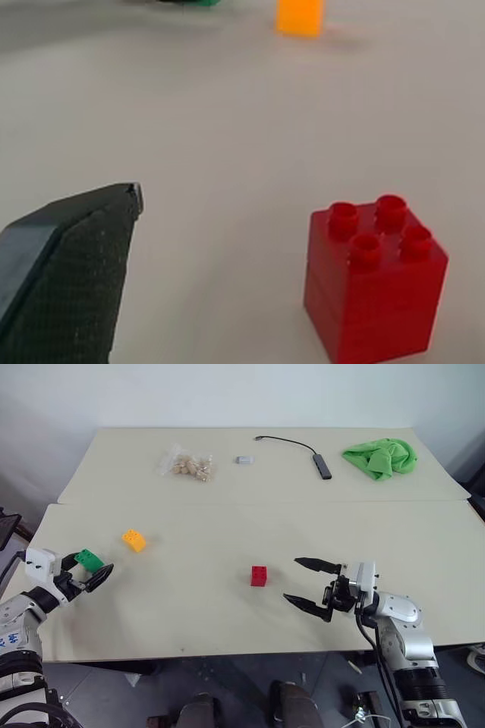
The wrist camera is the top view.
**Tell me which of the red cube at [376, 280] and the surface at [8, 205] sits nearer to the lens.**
red cube at [376, 280]

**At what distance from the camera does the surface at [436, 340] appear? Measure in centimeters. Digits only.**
19.3

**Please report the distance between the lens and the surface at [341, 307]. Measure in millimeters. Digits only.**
171

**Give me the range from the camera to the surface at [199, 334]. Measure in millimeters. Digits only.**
196

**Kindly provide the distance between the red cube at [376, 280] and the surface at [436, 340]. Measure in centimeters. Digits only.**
4.5

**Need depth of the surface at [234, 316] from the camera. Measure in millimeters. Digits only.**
202

